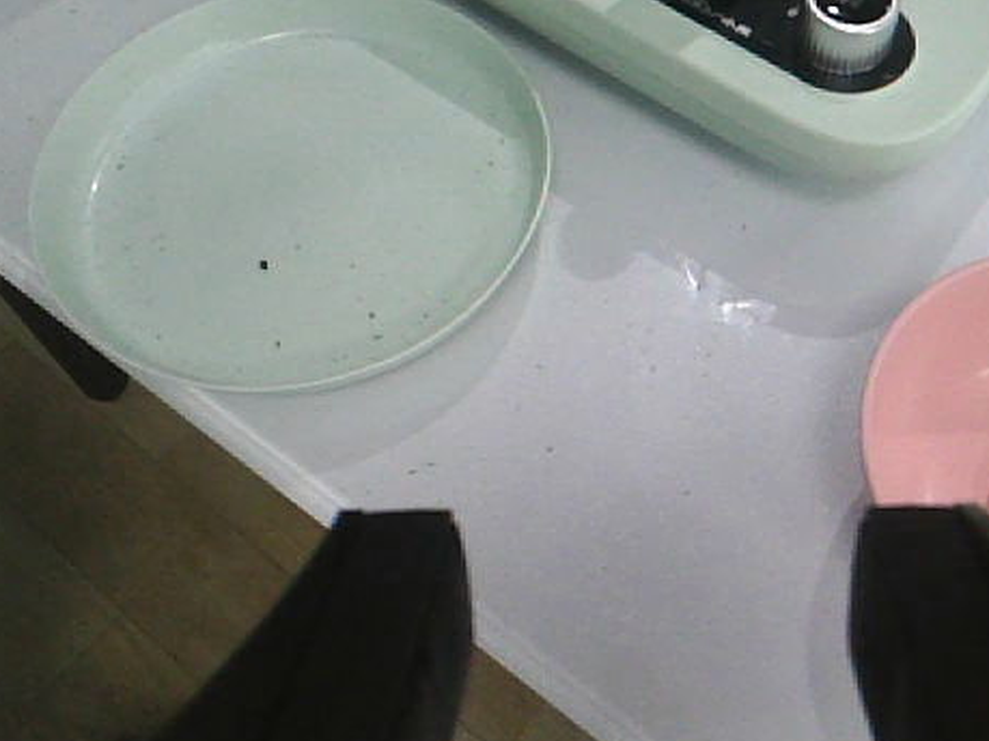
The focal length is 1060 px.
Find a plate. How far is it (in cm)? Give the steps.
Position in the image: (289, 186)
Edge pixels: (31, 205), (547, 168)
Size in the image = √((547 - 31)² + (205 - 168)²) = 517 px
Real size ≈ 18.2 cm
Distance = focal length × real size / size in the image = 1060 × 18.2 / 517 = 37.3 cm
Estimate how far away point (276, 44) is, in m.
0.439
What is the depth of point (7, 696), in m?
1.049
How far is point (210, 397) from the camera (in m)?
0.357
